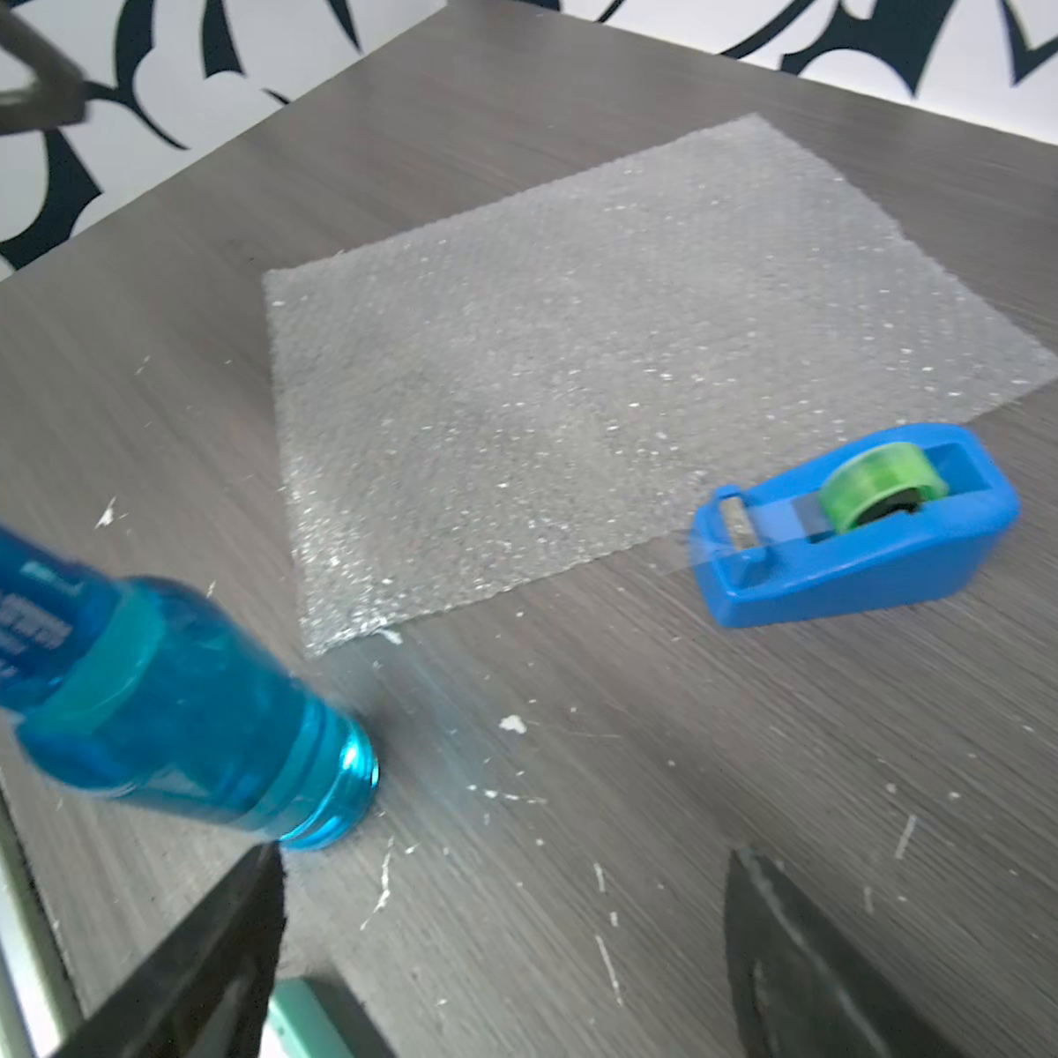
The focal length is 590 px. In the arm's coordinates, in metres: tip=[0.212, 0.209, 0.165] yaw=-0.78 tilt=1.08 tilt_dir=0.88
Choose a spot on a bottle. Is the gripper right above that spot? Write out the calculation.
Bottle: at (108, 687)
Where the gripper would land: (585, 929)
Error right in the image ≈ -0.098 m
Error up in the image ≈ 0.037 m
Image right, in the arm's axes = (cos(yaw), sin(yaw)) = (cos(-0.78), sin(-0.78)) = (0.711, -0.703)
Image up, in the arm's axes = (-sin(yaw), cos(yaw)) = (0.703, 0.711)
Move = error right * image right + error up * image up = -0.098 * (0.711, -0.703) + 0.037 * (0.703, 0.711) = (-0.044, 0.095) m
New position = tip + move = (0.212, 0.209) + (-0.044, 0.095) = (0.168, 0.304) m
Distance to move = sqrt((-0.044)^2 + 0.095^2) = 0.105 m
Lined up (within 0.02 m)? 0.105 >= 0.02, so no
